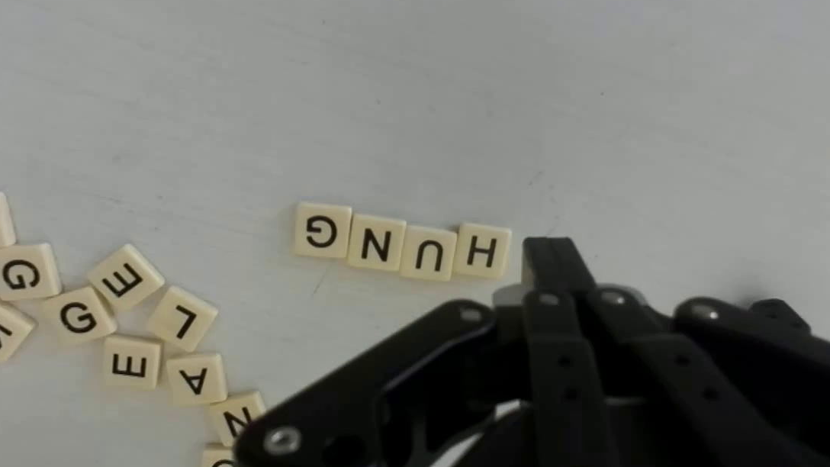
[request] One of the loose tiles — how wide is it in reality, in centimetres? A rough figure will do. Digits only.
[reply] 2
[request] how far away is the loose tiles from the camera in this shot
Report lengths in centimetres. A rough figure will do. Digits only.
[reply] 20
